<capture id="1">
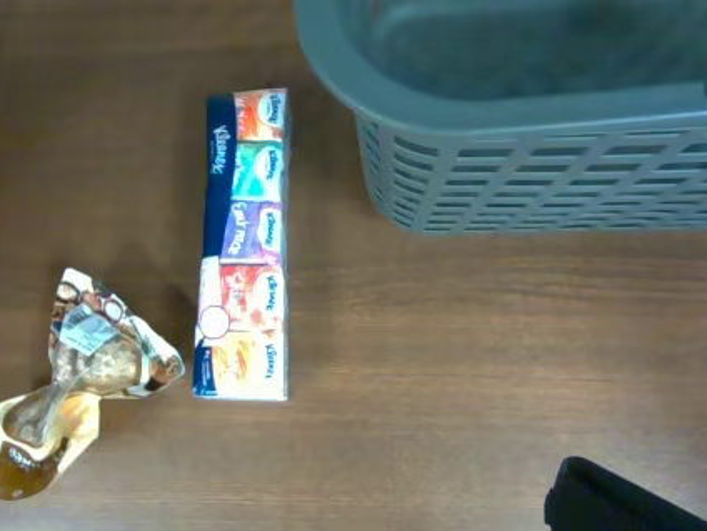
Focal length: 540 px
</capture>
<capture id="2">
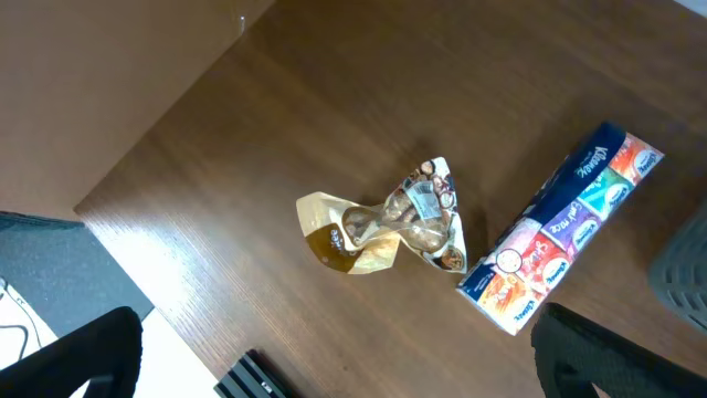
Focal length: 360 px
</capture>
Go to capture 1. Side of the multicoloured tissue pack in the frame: left.
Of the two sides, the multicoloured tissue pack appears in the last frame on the right.
